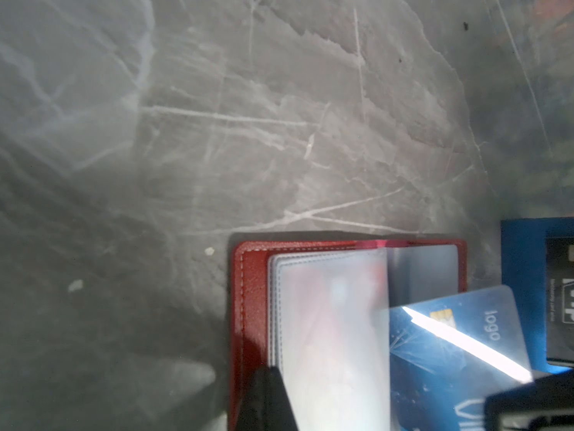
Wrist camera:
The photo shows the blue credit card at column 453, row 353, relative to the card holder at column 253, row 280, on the right.
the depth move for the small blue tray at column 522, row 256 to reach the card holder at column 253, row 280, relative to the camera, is closer
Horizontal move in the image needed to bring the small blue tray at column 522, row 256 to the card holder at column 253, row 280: left.
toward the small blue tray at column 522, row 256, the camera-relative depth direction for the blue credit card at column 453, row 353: farther
